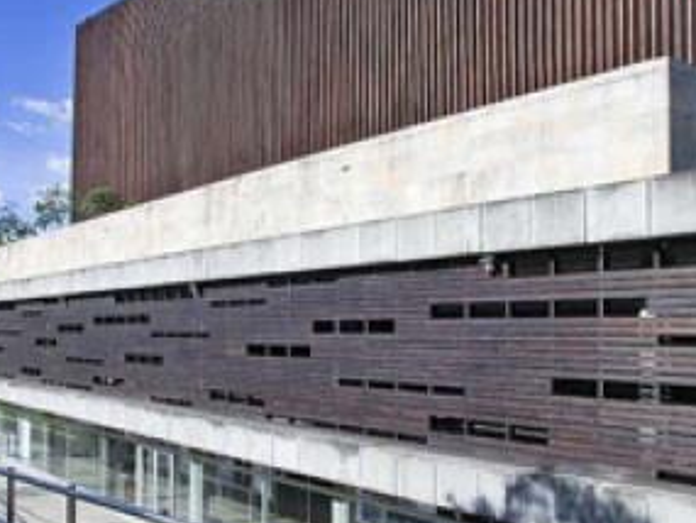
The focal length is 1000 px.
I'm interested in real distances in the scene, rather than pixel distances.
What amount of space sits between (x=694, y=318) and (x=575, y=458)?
5.70ft

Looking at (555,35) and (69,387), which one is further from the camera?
(69,387)

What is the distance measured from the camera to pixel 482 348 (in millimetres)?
9834

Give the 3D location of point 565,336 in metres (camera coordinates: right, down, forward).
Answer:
(1.95, 0.67, 8.92)

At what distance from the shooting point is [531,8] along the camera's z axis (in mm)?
16654

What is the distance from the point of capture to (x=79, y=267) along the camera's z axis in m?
22.2

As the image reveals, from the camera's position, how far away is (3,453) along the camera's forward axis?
26.3 m

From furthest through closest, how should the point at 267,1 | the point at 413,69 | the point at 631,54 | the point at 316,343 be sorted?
the point at 267,1 → the point at 413,69 → the point at 631,54 → the point at 316,343

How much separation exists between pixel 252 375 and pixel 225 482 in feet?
8.42

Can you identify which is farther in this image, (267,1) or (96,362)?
(267,1)

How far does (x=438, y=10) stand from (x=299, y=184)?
4210 mm

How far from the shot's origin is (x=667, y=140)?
11481 mm

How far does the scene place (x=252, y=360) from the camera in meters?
14.1

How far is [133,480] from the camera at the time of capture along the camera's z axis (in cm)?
1914

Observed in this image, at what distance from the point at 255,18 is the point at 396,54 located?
231 inches

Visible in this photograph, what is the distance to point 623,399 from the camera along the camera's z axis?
8326 millimetres

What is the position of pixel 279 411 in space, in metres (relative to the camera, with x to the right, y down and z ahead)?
(-0.91, 2.02, 13.37)

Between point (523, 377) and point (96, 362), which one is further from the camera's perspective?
point (96, 362)

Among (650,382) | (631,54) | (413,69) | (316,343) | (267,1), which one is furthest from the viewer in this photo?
(267,1)

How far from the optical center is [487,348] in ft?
32.0

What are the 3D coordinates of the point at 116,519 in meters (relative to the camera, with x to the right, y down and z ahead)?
(-4.39, 4.89, 18.81)

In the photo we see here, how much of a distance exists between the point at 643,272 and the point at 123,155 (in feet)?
81.7

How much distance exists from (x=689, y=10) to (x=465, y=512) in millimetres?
8366
